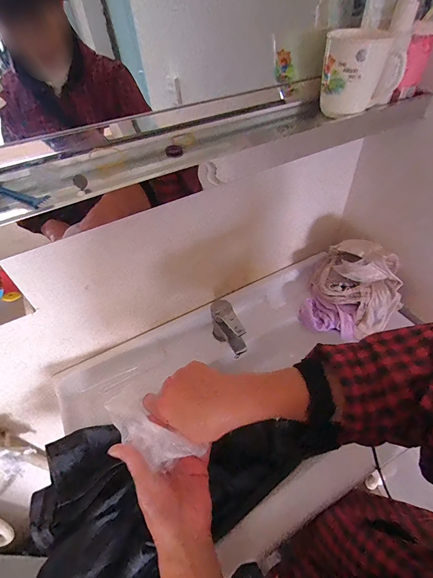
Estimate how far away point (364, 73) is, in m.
0.379
